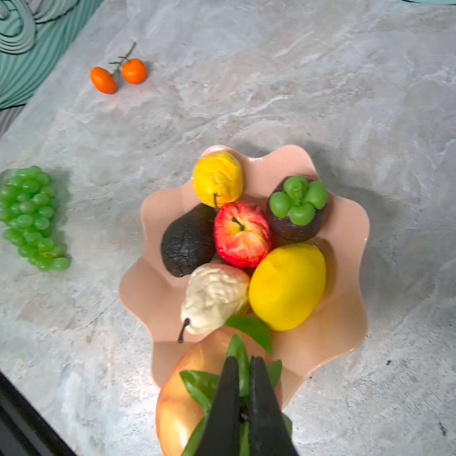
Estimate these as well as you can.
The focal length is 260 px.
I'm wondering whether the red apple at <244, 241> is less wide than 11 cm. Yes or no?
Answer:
yes
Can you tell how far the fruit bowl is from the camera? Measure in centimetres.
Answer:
22.4 cm
